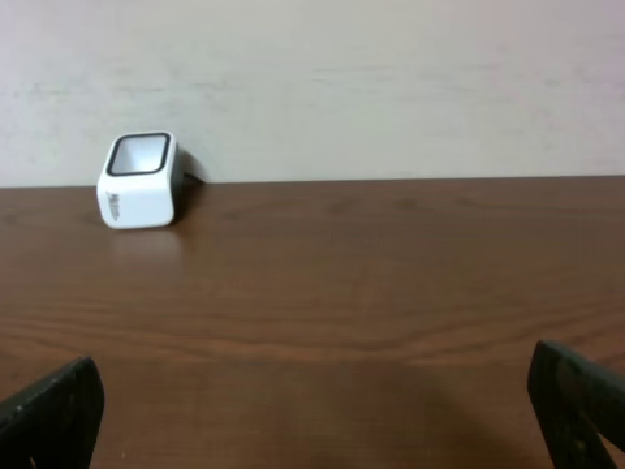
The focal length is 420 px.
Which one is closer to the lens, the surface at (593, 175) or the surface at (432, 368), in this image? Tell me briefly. The surface at (432, 368).
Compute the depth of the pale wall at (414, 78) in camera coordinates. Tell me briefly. It's roughly 529 millimeters from the lens.
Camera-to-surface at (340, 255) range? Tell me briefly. The camera is 433 millimeters from the surface at (340, 255).
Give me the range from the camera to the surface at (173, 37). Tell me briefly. The depth is 526 millimeters.
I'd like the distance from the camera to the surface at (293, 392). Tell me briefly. About 292 millimeters from the camera.
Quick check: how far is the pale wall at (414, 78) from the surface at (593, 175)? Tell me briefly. That's roughly 281 millimeters.
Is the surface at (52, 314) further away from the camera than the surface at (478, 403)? yes
